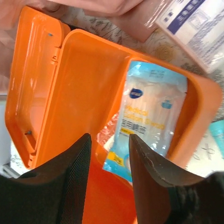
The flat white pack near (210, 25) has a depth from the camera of 21.9 cm.
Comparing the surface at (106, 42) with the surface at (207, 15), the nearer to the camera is the surface at (106, 42).
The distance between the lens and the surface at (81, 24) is 36.2 cm.
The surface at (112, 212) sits 27.3 cm from the camera.
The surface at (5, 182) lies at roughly 3.8 cm from the camera.
